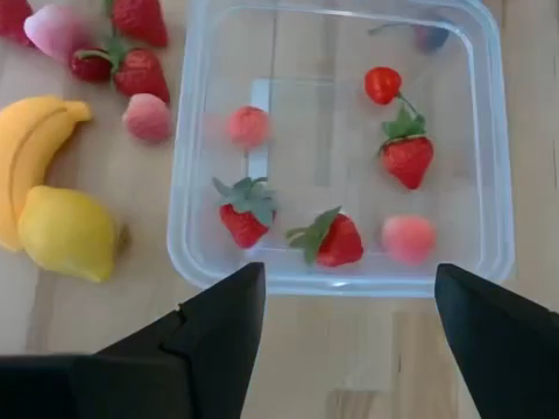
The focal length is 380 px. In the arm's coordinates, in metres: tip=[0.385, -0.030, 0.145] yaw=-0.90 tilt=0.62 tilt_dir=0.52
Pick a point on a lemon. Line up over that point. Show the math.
Lemon: at (71, 234)
Going straight down, the gripper lands at: (323, 293)
Offset right in the image ≈ -0.133 m
Offset up in the image ≈ 0.032 m
Image right, in the arm's axes = (cos(yaw), sin(yaw)) = (cos(-0.90), sin(-0.90)) = (0.622, -0.783)
Image up, in the arm's axes = (-sin(yaw), cos(yaw)) = (0.783, 0.622)
Move = offset right × image right + offset up × image up = -0.133 × (0.622, -0.783) + 0.032 × (0.783, 0.622) = (-0.058, 0.124) m
Goal = tip + move = (0.385, -0.030) + (-0.058, 0.124) = (0.327, 0.094) m
Distance to move = √((-0.058)² + 0.124²) = 0.137 m
Lined up before the move (within 0.02 m)? 0.137 ≥ 0.02, so no
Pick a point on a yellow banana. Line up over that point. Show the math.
Yellow banana: at (6, 164)
Going straight down, the gripper lands at: (323, 293)
Offset right in the image ≈ -0.173 m
Offset up in the image ≈ 0.071 m
Image right, in the arm's axes = (cos(yaw), sin(yaw)) = (cos(-0.90), sin(-0.90)) = (0.622, -0.783)
Image up, in the arm's axes = (-sin(yaw), cos(yaw)) = (0.783, 0.622)
Move = offset right × image right + offset up × image up = -0.173 × (0.622, -0.783) + 0.071 × (0.783, 0.622) = (-0.052, 0.180) m
Goal = tip + move = (0.385, -0.030) + (-0.052, 0.180) = (0.333, 0.150) m
Distance to move = √((-0.052)² + 0.180²) = 0.187 m
Lined up before the move (within 0.02 m)? 0.187 ≥ 0.02, so no
